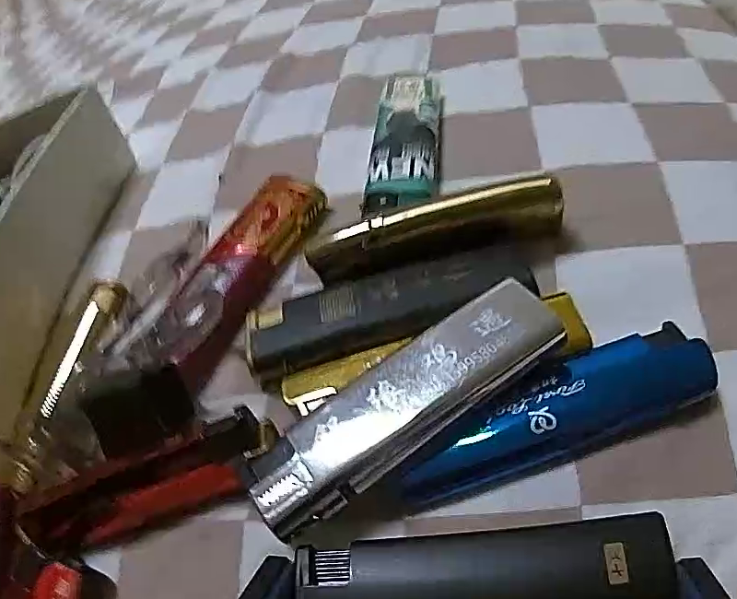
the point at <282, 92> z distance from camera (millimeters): 248
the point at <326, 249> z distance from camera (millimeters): 158
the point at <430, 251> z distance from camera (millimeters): 156
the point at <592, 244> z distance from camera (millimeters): 155
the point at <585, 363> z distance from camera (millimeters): 124
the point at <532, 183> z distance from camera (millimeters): 153
